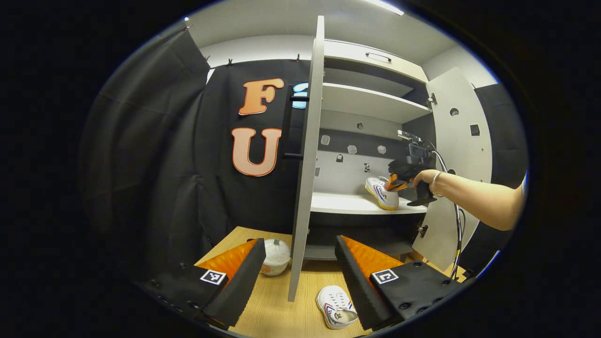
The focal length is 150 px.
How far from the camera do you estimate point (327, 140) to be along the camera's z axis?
2.163 ft

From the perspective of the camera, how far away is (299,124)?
2.463 ft

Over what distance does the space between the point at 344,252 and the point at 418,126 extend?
0.728 m

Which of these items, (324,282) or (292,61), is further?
(292,61)

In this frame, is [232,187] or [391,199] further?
[232,187]

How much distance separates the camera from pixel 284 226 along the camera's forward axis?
2.687 ft

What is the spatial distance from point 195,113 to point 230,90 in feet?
0.939

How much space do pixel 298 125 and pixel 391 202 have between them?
59.6 centimetres

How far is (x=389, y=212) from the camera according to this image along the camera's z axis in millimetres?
390

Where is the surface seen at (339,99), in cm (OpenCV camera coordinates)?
(16.0, -33.3, 53.9)

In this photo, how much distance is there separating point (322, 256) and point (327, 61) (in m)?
0.848

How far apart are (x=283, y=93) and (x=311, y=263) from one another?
1006 mm

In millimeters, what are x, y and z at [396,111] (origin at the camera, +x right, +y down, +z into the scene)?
(438, -304, 536)

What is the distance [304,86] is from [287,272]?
3.554ft

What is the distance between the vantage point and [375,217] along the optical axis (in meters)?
0.672

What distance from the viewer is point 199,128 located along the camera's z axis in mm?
749

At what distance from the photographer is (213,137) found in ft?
2.525

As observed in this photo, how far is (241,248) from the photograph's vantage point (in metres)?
0.115

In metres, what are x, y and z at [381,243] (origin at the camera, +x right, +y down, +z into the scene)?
(0.334, 0.339, 0.480)

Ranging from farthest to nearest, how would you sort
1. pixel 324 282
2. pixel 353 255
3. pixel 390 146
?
pixel 390 146, pixel 324 282, pixel 353 255

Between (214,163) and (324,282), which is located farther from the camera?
(214,163)

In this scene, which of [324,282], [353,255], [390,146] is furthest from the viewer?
[390,146]

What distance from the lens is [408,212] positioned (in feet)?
1.273
